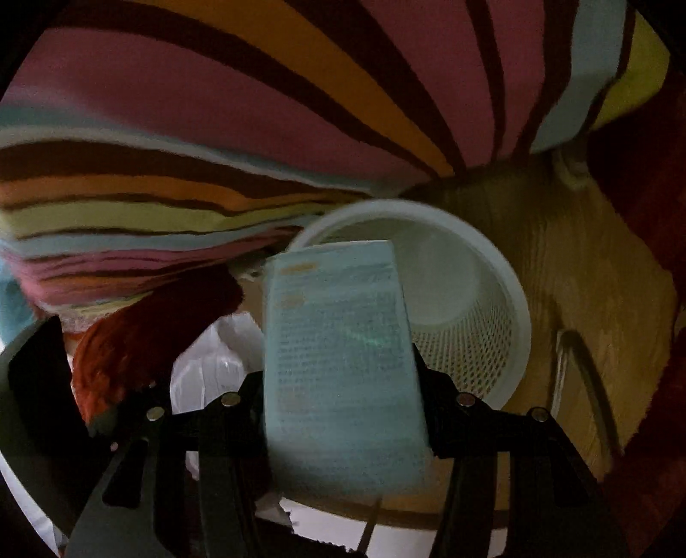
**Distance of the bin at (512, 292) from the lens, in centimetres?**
17.4 cm

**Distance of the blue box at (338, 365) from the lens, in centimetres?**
8.3 cm

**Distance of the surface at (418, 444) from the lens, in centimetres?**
6.6 cm

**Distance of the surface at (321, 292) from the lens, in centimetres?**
9.3 cm

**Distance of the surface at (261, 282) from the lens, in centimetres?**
55.1 cm

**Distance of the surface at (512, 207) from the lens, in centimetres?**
33.1 cm

